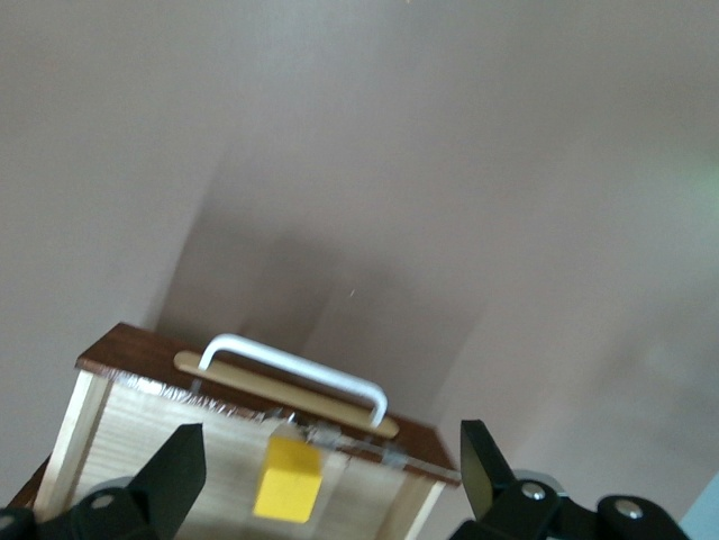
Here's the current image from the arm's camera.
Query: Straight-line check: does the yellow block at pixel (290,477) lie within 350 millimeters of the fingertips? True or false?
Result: true
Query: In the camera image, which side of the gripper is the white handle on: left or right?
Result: left
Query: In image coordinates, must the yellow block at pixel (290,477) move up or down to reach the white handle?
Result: up
